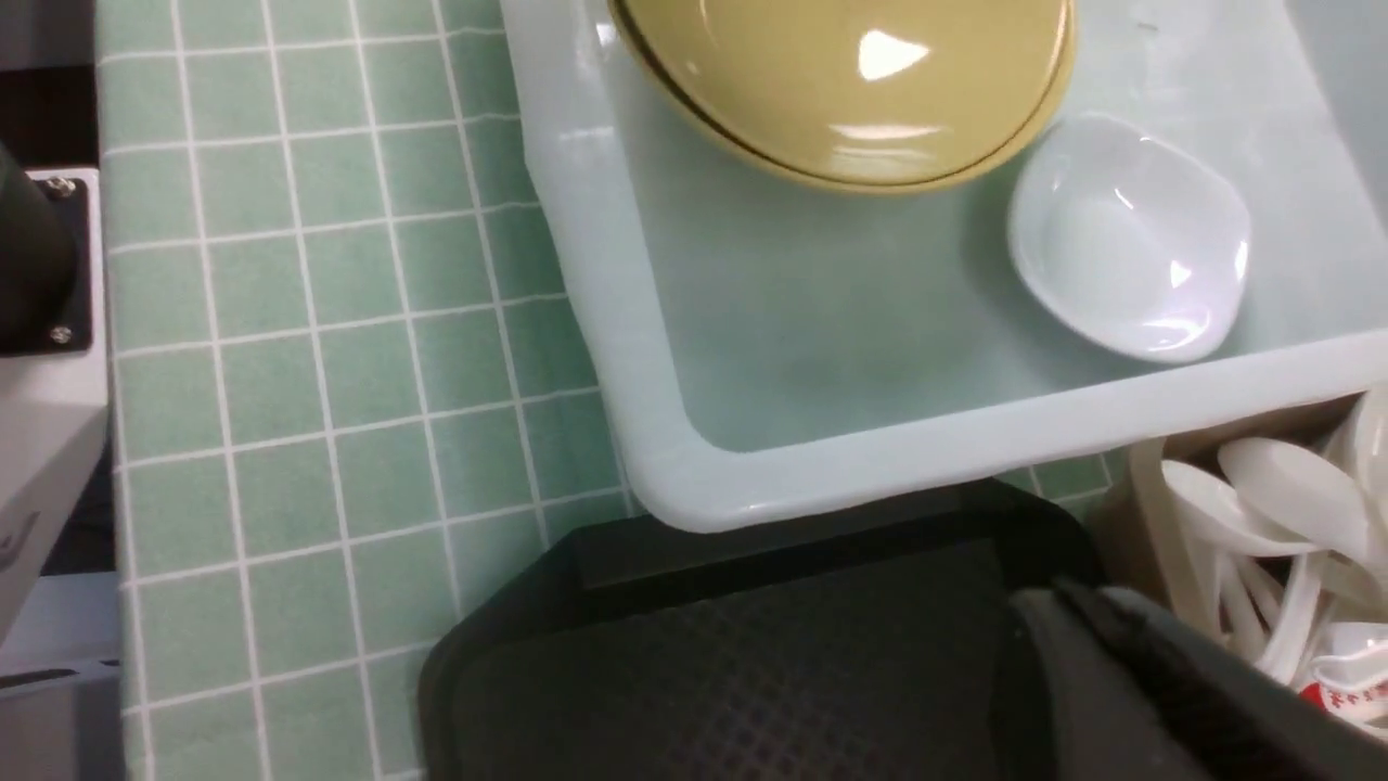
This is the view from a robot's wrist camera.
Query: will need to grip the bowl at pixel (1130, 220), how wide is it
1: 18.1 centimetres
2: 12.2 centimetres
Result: 2
